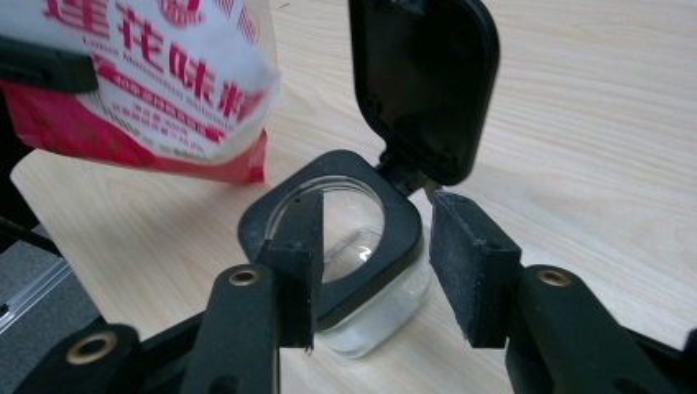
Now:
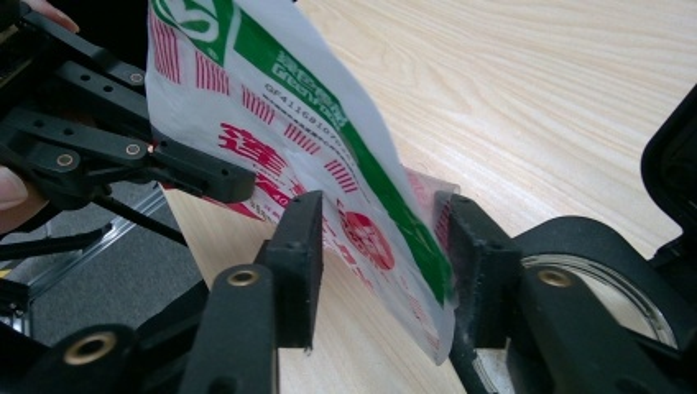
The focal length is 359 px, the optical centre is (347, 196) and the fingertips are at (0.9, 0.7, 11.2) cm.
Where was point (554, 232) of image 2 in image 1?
[320, 162]
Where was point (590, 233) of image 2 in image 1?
[342, 159]
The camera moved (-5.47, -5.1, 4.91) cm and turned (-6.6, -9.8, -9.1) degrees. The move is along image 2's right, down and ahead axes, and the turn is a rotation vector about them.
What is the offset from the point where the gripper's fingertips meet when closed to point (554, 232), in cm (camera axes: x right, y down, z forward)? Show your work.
Match in image 1: (320, 162)
Lens distortion: small
Corrected for the turn = (320, 162) rotated by (6.6, 9.8, 9.1) degrees = (391, 121)
Disparity in x = 391 - 554 = -163 px
Pixels from centre = 391 - 347 = 44 px
Depth = (focal length × move right - pixels from centre × move ahead) / disparity = (359 × (-5.47) - 44 × 4.91) / (-163) = (-1963.73 - 216.04) / (-163) = -2179.77 / (-163) = 13.4 cm
Right of the camera = (x - centre x) × depth / focal length = (554 - 347) × 13.4 / 359 = 7.7 cm
Down from the camera = (y - centre y) × depth / focal length = (232 - 196) × 13.4 / 359 = 1.3 cm
Offset = (right, down, depth) - fingertips = (7.7, 1.3, 13.4) - (0.9, 0.7, 11.2) = (6.8, 0.6, 2.2) cm
Would closing now pinch that exact spot? no
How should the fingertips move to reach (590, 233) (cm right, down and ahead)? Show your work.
Match in image 1: (342, 159)
Lens distortion: small
Corrected for the turn = (342, 159) rotated by (6.6, 9.8, 9.1) degrees = (414, 120)
Disparity in x = 414 - 590 = -176 px
Pixels from centre = 414 - 347 = 67 px
Depth = (focal length × move right - pixels from centre × move ahead) / disparity = (359 × (-5.47) - 67 × 4.91) / (-176) = (-1963.73 - 328.97) / (-176) = -2292.7 / (-176) = 13.0 cm
Right of the camera = (x - centre x) × depth / focal length = (590 - 347) × 13.0 / 359 = 8.8 cm
Down from the camera = (y - centre y) × depth / focal length = (233 - 196) × 13.0 / 359 = 1.3 cm
Offset = (right, down, depth) - fingertips = (8.8, 1.3, 13.0) - (0.9, 0.7, 11.2) = (7.9, 0.6, 1.8) cm
Would closing now pinch that exact spot? no
